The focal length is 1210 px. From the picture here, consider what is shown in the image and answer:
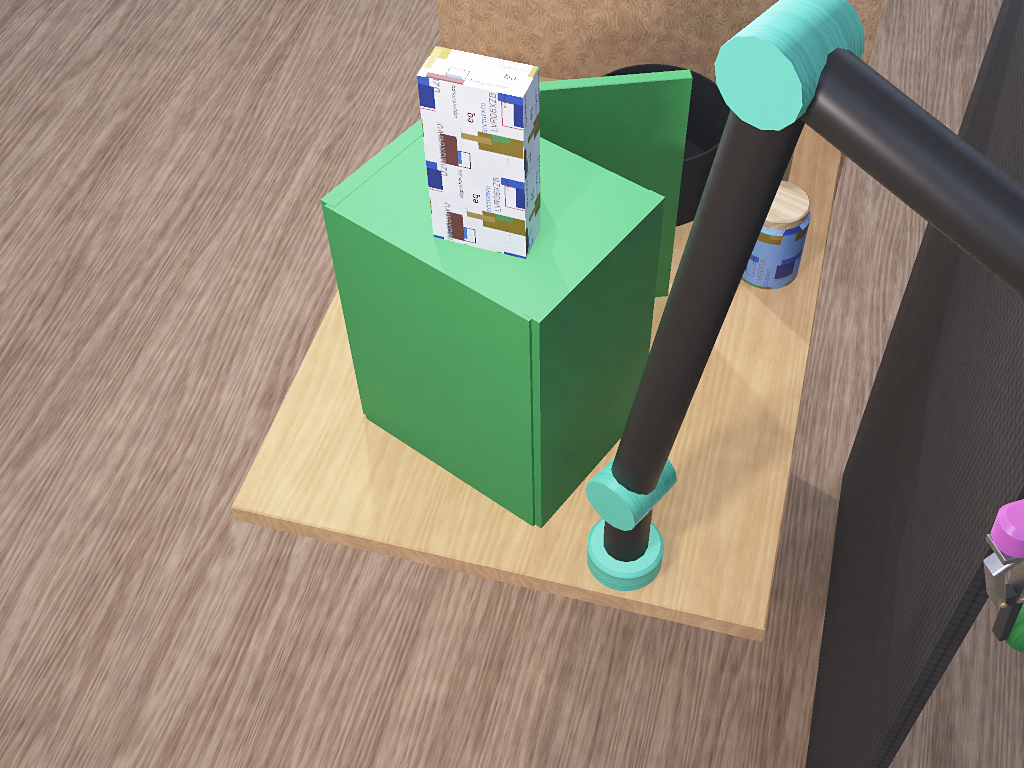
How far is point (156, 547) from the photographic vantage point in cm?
230.6

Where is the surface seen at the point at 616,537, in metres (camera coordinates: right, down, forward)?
(0.105, 0.154, 1.213)

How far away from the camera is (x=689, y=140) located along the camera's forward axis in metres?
1.692

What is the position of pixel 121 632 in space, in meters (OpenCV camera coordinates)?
(-0.707, 0.450, 2.196)

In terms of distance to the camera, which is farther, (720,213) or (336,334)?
(336,334)

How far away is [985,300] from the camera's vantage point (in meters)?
1.246

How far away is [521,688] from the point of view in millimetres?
2111

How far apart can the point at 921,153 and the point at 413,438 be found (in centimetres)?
78.6

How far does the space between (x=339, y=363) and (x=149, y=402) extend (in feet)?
3.922

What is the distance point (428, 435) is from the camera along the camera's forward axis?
52.43 inches

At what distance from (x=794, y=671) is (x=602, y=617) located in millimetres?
347

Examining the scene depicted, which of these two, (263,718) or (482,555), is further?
(263,718)

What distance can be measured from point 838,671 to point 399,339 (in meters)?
0.982

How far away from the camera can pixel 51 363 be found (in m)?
2.596

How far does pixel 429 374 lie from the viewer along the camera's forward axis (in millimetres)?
1235

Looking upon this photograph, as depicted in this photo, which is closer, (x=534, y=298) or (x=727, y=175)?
(x=727, y=175)

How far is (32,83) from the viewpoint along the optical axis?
3.198 meters
